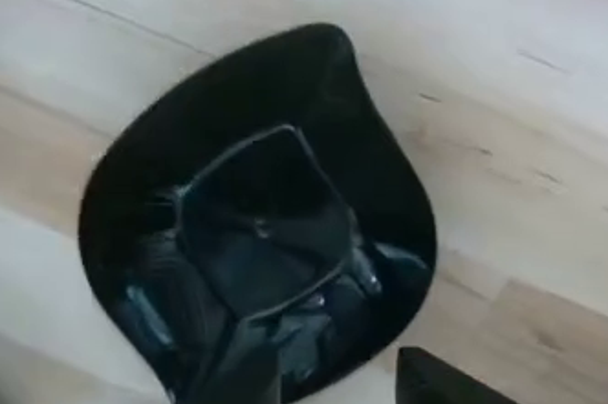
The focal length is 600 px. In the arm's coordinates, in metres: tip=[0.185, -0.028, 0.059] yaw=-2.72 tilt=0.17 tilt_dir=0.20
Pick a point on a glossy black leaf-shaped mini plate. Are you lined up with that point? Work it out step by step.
Glossy black leaf-shaped mini plate: pixel (259, 229)
Where the gripper would land: (355, 281)
Offset right in the picture ≈ -0.025 m
Offset up in the picture ≈ 0.013 m
Picture right, in the arm's axes = (cos(yaw), sin(yaw)) = (cos(-2.72), sin(-2.72)) = (-0.912, -0.409)
Picture up, in the arm's axes = (-sin(yaw), cos(yaw)) = (0.409, -0.912)
Move = offset right * picture right + offset up * picture up = -0.025 * (-0.912, -0.409) + 0.013 * (0.409, -0.912) = (0.028, -0.002) m
New position = tip + move = (0.185, -0.028) + (0.028, -0.002) = (0.213, -0.030) m
Distance to move = sqrt(0.028^2 + (-0.002)^2) = 0.028 m
Lined up (within 0.02 m)? 0.028 >= 0.02, so no
